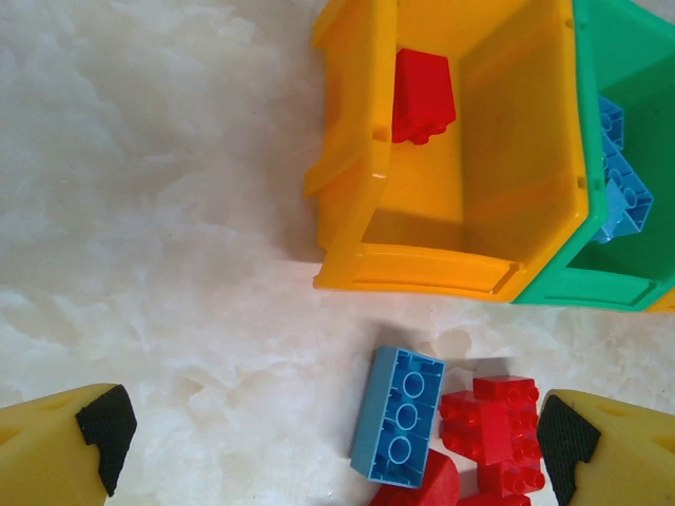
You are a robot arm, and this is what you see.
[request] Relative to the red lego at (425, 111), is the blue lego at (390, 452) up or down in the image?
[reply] Down
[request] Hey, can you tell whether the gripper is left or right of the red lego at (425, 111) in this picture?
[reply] Left
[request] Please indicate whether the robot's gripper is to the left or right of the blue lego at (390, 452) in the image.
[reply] Left
